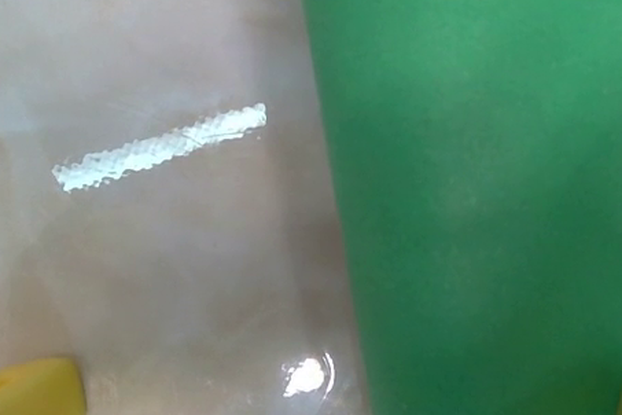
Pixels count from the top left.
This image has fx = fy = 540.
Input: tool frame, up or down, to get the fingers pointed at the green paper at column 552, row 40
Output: Up
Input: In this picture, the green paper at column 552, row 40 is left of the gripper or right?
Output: Right
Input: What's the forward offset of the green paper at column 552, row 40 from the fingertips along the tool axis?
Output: 0.013m
